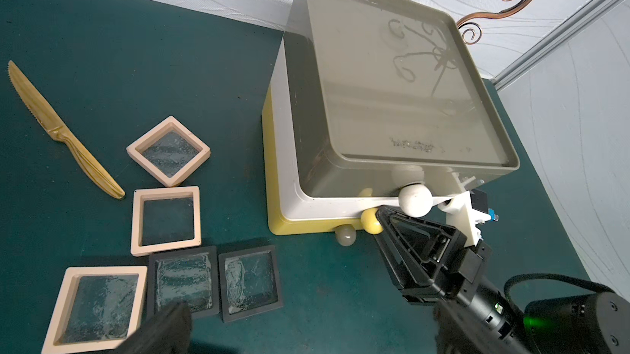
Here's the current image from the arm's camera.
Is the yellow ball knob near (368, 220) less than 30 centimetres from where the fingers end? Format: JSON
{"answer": true}
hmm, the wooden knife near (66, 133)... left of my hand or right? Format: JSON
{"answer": "left"}
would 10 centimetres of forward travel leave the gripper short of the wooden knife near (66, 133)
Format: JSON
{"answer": true}
